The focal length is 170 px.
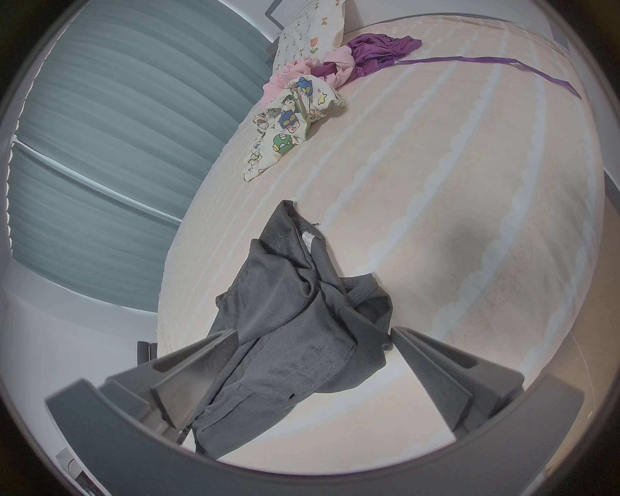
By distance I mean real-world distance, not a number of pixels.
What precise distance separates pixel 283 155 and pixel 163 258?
195.8cm

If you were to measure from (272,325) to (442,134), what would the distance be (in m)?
0.280

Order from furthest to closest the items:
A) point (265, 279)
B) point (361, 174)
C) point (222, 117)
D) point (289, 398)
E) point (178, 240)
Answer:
point (222, 117) → point (178, 240) → point (265, 279) → point (361, 174) → point (289, 398)

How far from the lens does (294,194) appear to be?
9.81 inches

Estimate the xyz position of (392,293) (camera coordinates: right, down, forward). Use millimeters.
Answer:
(67, 36, 124)

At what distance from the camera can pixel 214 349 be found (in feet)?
0.219

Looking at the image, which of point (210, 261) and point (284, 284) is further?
point (210, 261)

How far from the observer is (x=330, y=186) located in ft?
0.680

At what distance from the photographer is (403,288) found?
0.397 feet

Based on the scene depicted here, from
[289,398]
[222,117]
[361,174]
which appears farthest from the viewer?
[222,117]

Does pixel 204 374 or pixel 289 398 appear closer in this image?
pixel 204 374

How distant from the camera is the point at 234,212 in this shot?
1.255 ft

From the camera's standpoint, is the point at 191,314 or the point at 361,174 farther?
the point at 191,314

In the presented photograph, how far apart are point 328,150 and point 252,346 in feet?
0.978

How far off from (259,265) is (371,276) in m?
0.143

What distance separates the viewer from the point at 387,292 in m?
0.126

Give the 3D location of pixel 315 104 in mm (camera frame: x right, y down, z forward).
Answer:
(10, -242, 229)

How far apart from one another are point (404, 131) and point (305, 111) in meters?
0.171

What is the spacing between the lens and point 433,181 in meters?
0.127

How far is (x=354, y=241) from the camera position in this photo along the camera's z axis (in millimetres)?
163

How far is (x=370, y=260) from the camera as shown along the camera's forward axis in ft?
0.480

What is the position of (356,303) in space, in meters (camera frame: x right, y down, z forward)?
(0.037, 0.045, 0.129)

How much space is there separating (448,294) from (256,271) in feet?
0.688
